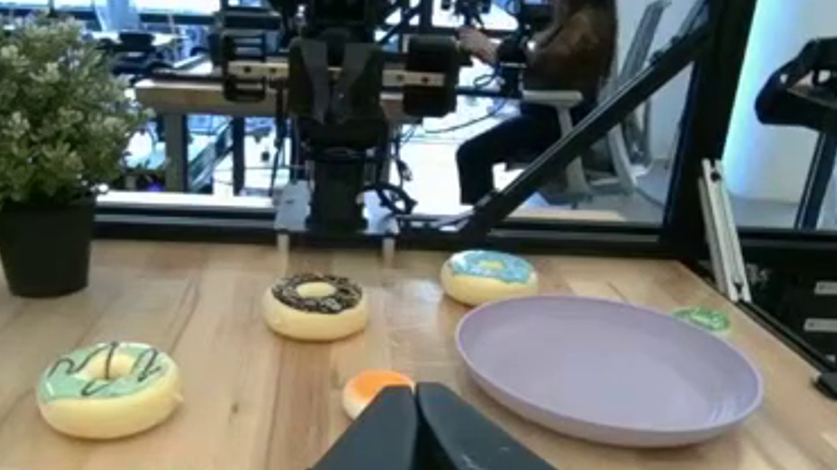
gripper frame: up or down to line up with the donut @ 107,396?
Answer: down
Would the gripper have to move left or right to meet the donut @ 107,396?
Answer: left
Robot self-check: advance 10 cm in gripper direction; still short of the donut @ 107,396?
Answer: yes
